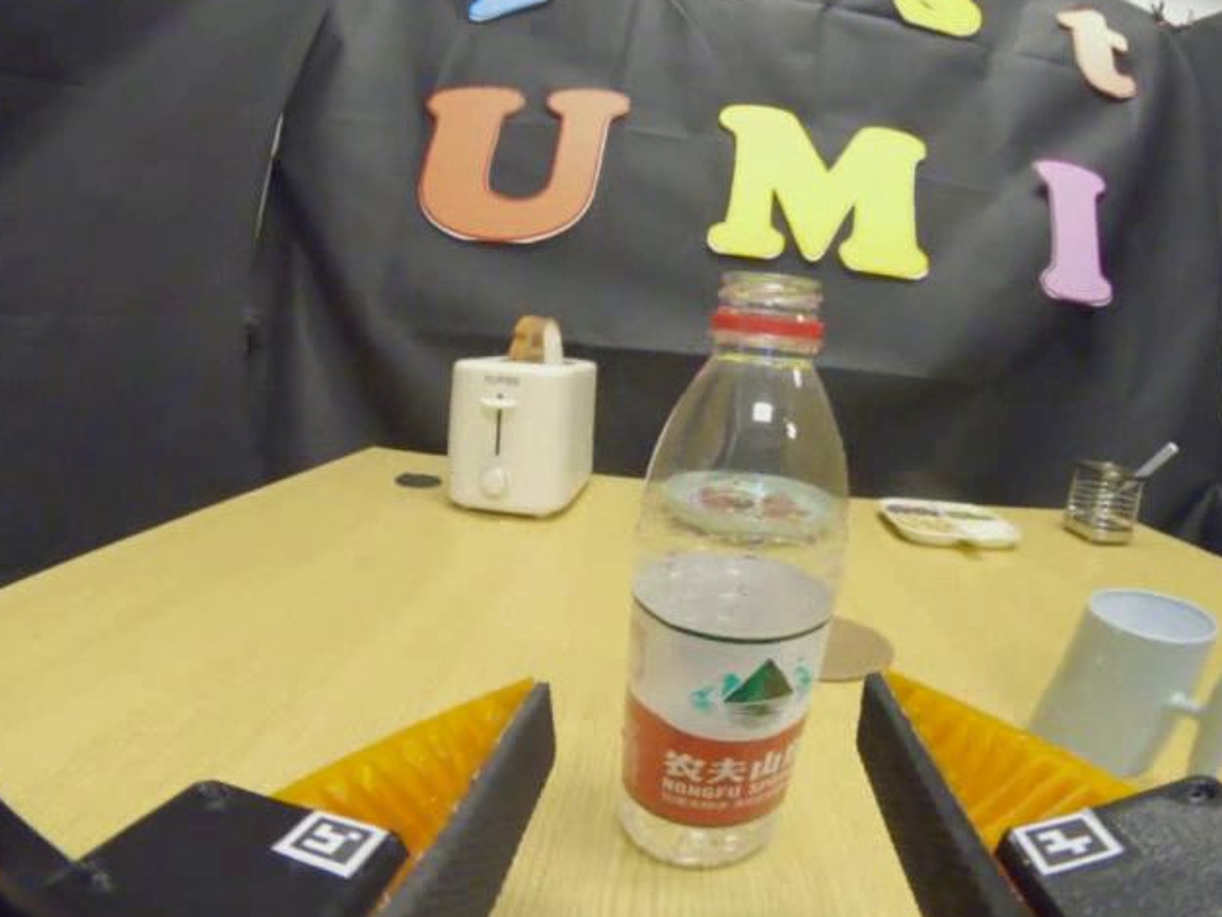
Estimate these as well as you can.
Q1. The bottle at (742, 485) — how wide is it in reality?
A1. roughly 54 mm

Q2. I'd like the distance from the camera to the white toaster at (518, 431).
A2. 559 mm, roughly.

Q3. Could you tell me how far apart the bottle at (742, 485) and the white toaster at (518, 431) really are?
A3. Close to 440 mm.

